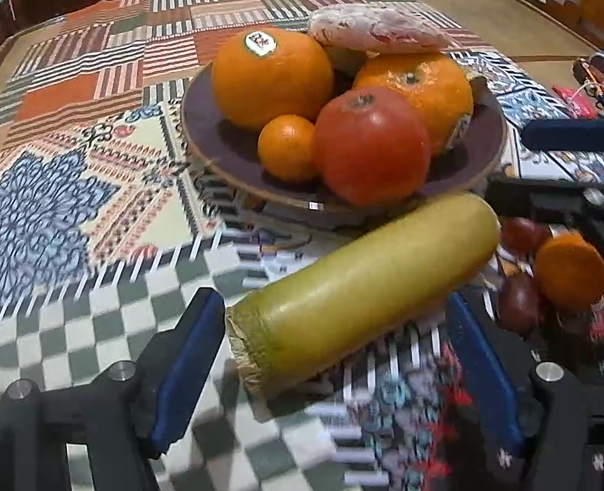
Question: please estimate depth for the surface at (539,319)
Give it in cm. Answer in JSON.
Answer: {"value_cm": 13.6}

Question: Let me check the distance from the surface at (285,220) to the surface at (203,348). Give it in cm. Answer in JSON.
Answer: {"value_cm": 9.8}

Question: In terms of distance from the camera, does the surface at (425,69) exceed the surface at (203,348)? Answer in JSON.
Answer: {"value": true}

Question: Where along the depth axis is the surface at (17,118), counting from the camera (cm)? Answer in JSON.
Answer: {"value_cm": 55.8}

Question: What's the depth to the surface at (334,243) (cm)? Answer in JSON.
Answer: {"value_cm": 17.6}

